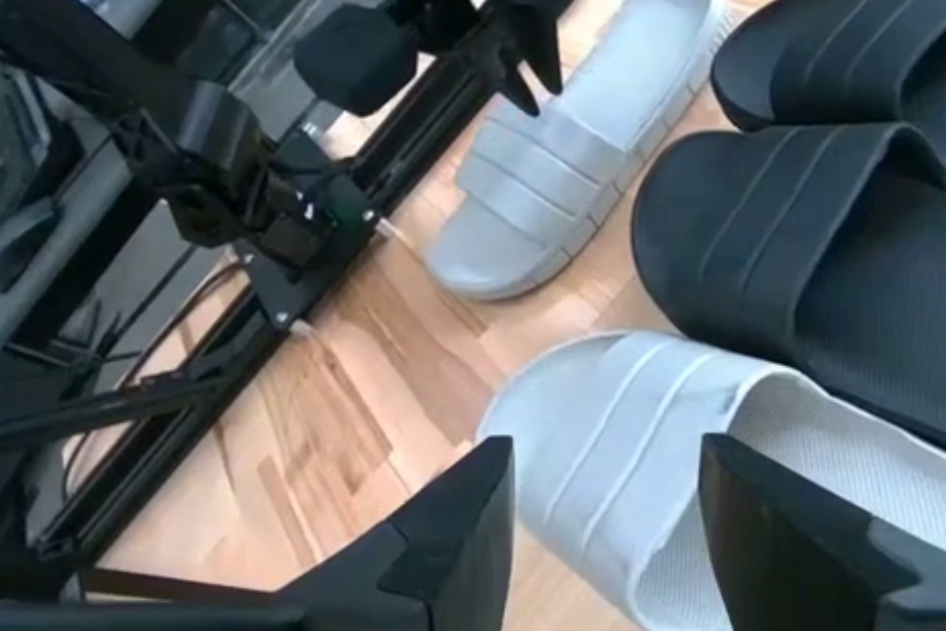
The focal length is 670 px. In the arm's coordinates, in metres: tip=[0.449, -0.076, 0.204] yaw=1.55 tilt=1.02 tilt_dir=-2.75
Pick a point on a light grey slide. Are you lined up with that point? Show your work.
Light grey slide: at (550, 164)
Spot straight below the gripper: (820, 595)
Error right in the picture ≈ -0.105 m
Error up in the picture ≈ 0.251 m
Picture right, in the arm's axes = (cos(yaw), sin(yaw)) = (cos(1.55), sin(1.55)) = (0.021, 1.000)
Picture up, in the arm's axes = (-sin(yaw), cos(yaw)) = (-1.000, 0.021)
Move = error right * picture right + error up * picture up = -0.105 * (0.021, 1.000) + 0.251 * (-1.000, 0.021) = (-0.253, -0.100) m
New position = tip + move = (0.449, -0.076) + (-0.253, -0.100) = (0.196, -0.176) m
Distance to move = sqrt((-0.253)^2 + (-0.100)^2) = 0.272 m
Lined up (within 0.02 m)? 0.272 >= 0.02, so no
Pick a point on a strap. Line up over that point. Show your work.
Strap: at (814, 162)
Spot straight below the gripper: (820, 595)
Error right in the picture ≈ 0.034 m
Error up in the picture ≈ 0.135 m
Picture right, in the arm's axes = (cos(yaw), sin(yaw)) = (cos(1.55), sin(1.55)) = (0.021, 1.000)
Picture up, in the arm's axes = (-sin(yaw), cos(yaw)) = (-1.000, 0.021)
Move = error right * picture right + error up * picture up = 0.034 * (0.021, 1.000) + 0.135 * (-1.000, 0.021) = (-0.134, 0.037) m
New position = tip + move = (0.449, -0.076) + (-0.134, 0.037) = (0.315, -0.039) m
Distance to move = sqrt((-0.134)^2 + 0.037^2) = 0.139 m
Lined up before the move (within 0.02 m)? 0.139 >= 0.02, so no
